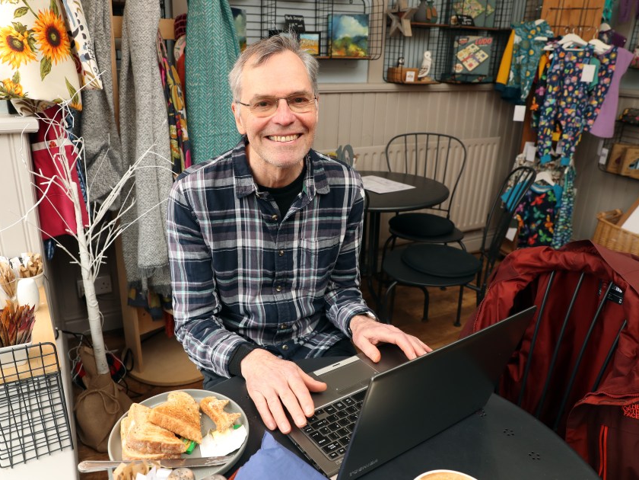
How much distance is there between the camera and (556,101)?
3326mm

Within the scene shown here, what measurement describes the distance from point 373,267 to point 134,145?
162 cm

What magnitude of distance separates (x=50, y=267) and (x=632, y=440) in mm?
2296

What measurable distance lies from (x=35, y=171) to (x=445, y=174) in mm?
2742

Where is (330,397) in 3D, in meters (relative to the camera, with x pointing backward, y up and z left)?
(-0.92, -0.30, -0.02)

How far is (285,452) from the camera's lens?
62 cm

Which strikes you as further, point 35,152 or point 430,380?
point 35,152

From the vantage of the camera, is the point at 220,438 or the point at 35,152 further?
the point at 35,152

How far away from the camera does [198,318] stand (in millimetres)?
1220

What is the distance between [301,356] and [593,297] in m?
0.75

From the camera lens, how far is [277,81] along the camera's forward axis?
3.76ft

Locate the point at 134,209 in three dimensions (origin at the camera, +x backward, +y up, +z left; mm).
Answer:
(-2014, 130, 780)

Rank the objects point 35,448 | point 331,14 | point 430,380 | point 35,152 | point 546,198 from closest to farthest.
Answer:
point 430,380 → point 35,448 → point 35,152 → point 331,14 → point 546,198

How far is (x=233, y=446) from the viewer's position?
778mm

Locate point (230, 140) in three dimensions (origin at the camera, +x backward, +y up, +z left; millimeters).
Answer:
(-2093, 431, 389)

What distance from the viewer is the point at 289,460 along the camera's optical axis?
610 millimetres

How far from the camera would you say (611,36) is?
3.40 m

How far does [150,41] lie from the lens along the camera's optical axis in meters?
1.80

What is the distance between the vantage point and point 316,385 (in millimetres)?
916

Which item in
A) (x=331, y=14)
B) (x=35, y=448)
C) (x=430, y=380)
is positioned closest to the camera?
(x=430, y=380)

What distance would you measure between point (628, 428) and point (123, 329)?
91.0 inches

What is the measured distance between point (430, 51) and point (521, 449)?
9.92 ft

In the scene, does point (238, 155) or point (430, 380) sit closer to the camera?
point (430, 380)
